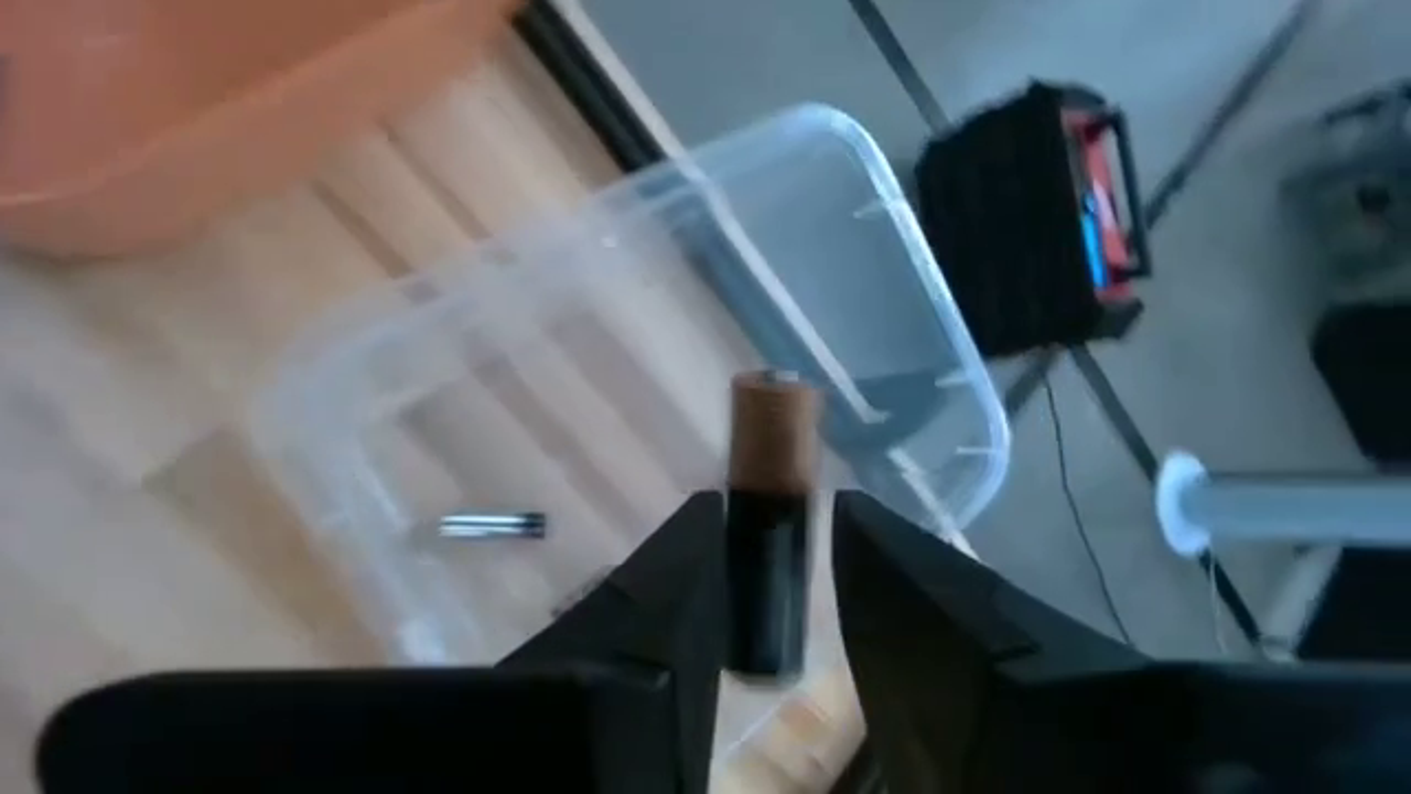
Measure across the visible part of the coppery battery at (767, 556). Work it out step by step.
True size ≈ 4.6 cm
Edge pixels: (761, 677), (778, 371)
Size in the image = sqrt((778 - 761)^2 + (677 - 371)^2) = 306 px
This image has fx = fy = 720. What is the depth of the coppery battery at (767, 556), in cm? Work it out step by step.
Distance = focal length * true size / size in the image = 720 * 4.6 / 306 = 10.8 cm
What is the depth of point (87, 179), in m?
0.201
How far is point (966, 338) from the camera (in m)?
0.331
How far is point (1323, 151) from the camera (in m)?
2.939
